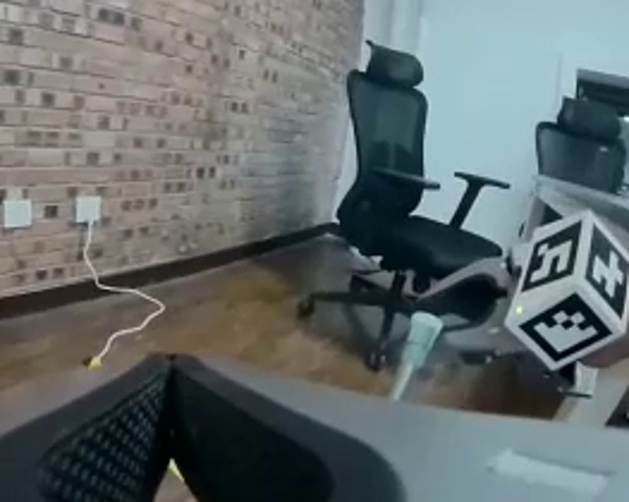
By how much does the camera's distance to pixel (391, 151) exceed its distance to pixel (25, 264), in feet? A rough figure will do. 2
How far does pixel (276, 75) lie from the point of view of this shot, in feet? A rough figure will do. 6
Estimate the camera's range to pixel (393, 53). (Unit: feet) A rough figure will do. 5
Pixel (70, 271) is how far from the camera, in feet? A rough figure will do. 4
Pixel (417, 230) — depth, in feet? A rough figure will do. 5
Estimate the camera's range to pixel (457, 60). (Unit: feet) A rough figure will do. 7
